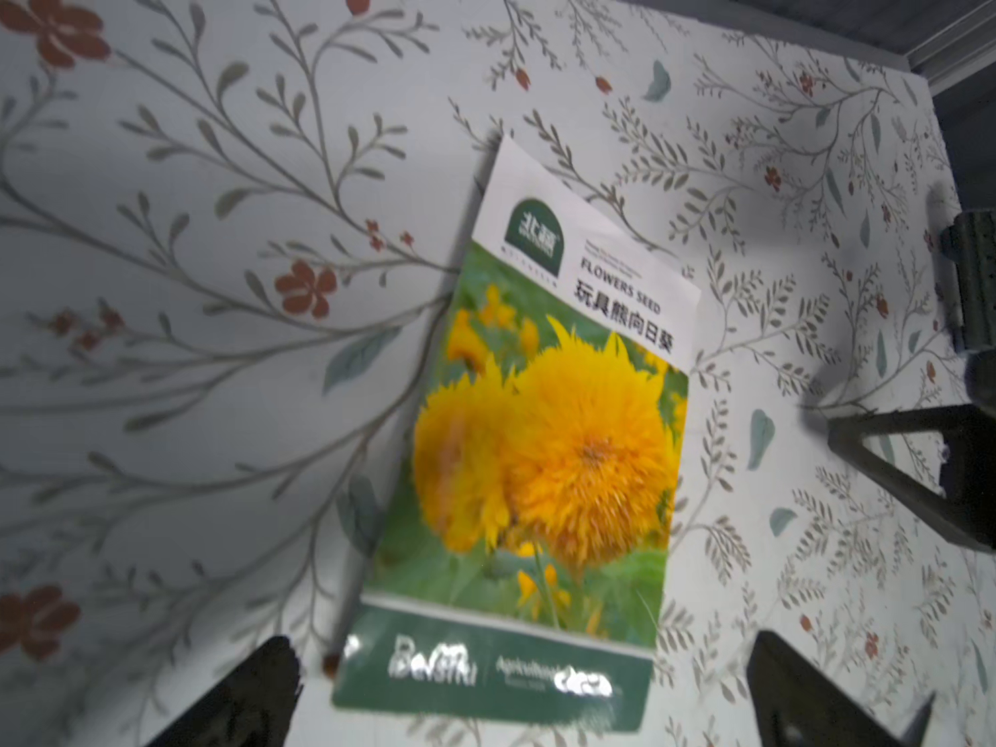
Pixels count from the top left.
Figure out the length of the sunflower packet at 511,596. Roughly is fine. ~17 centimeters
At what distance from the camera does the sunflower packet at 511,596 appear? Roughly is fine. ~15 centimeters
